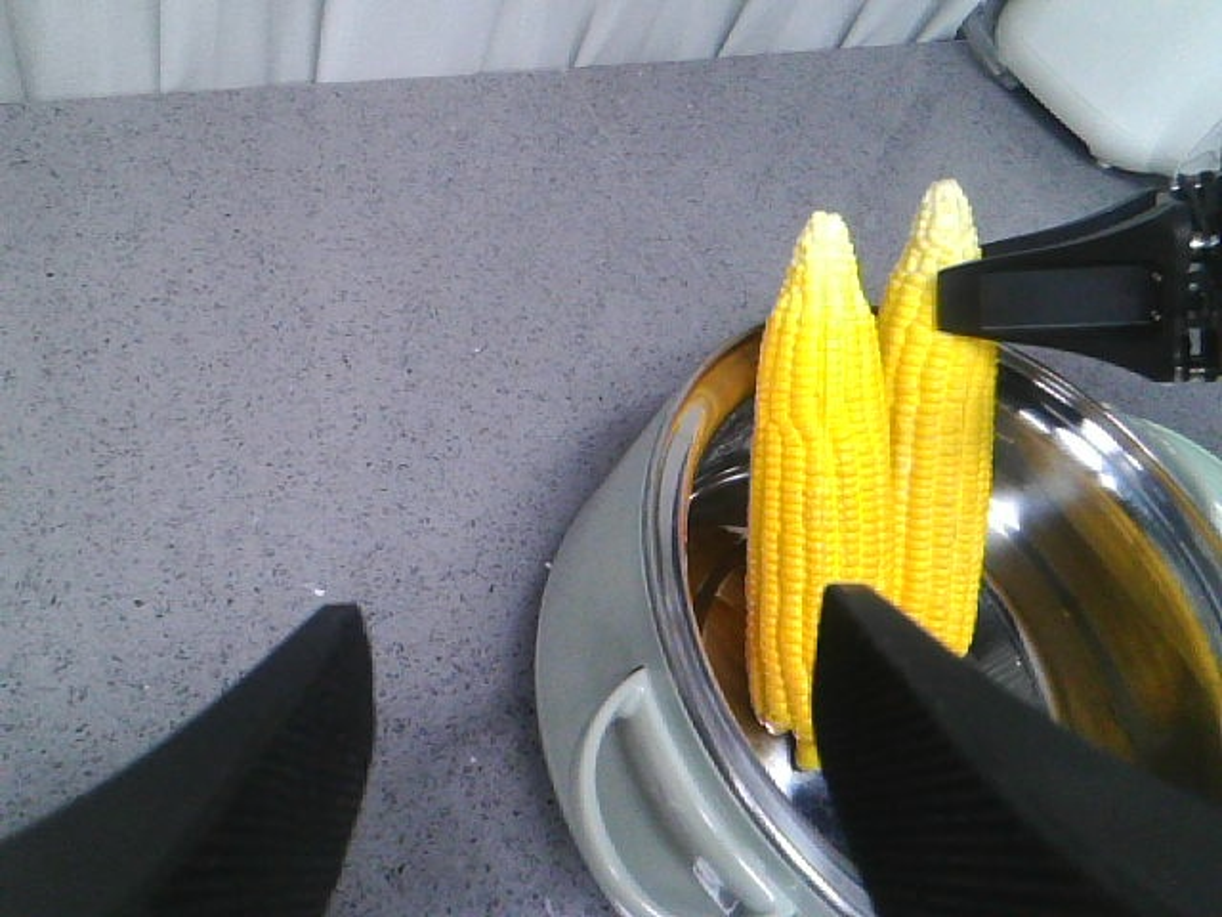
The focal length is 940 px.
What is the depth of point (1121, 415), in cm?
38.9
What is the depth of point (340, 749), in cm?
10.4
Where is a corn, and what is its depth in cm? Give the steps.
Position in the image: (821, 457)
Edge pixels: (751, 488), (889, 492)
Apparent size = sqrt((889 - 751)^2 + (492 - 488)^2) = 138 px
Real size: about 4.6 cm
Distance from the camera = focal length * real size / apparent size = 940 * 4.6 / 138 = 31.3 cm
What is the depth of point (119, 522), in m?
0.366
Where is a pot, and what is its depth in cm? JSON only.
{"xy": [690, 810], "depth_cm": 25.4}
